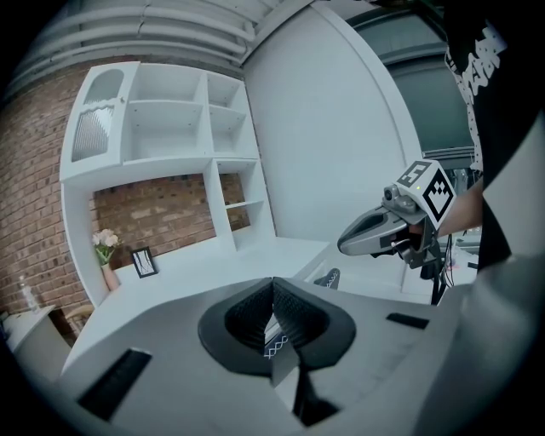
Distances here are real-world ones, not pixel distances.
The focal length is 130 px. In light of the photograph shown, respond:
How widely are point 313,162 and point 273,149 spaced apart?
40.6 cm

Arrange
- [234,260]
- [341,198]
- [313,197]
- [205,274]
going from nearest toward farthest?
[205,274]
[234,260]
[341,198]
[313,197]

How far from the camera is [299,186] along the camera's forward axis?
3.160ft

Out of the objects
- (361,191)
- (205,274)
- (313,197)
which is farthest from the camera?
(313,197)

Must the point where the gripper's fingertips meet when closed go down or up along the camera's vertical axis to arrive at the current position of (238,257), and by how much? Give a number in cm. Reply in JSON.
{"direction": "down", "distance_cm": 14.4}

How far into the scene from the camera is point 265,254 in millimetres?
583

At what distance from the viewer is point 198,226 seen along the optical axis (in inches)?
31.01

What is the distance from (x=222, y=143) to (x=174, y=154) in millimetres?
344

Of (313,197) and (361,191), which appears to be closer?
(361,191)

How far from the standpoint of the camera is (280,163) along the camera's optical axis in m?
1.032

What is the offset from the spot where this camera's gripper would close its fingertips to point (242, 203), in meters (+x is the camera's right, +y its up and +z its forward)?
(-0.158, 0.121, 0.562)

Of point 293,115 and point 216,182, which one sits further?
point 293,115

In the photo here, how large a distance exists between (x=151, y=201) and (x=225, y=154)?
523 mm

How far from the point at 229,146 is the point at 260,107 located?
594 mm

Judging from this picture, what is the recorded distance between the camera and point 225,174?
36.27 inches

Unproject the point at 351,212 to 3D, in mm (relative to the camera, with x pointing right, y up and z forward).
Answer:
(507, 26, 727)

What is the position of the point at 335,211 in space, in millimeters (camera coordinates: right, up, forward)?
(433, 34, 805)

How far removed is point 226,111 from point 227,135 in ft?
0.785

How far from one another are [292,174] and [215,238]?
743 mm

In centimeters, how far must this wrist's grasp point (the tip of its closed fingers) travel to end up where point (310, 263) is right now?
38.0

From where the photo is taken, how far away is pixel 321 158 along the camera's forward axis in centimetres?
77.9

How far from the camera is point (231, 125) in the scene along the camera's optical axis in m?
0.775

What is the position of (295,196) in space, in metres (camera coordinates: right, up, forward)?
(0.204, 0.164, 1.010)

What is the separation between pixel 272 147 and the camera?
1.046 meters

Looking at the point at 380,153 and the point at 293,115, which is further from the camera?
the point at 293,115

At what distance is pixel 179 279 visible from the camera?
1.458 feet

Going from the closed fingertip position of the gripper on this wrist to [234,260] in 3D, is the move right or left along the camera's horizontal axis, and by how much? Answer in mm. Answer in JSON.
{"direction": "left", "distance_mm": 175}
